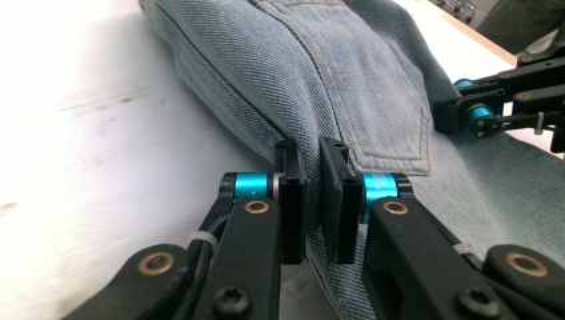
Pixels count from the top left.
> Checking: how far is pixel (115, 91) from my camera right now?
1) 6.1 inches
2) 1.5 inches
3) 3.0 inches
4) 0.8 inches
1
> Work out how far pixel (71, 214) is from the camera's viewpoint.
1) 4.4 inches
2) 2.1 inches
1
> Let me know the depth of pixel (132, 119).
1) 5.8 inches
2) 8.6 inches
1
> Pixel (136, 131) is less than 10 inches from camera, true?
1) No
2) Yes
2
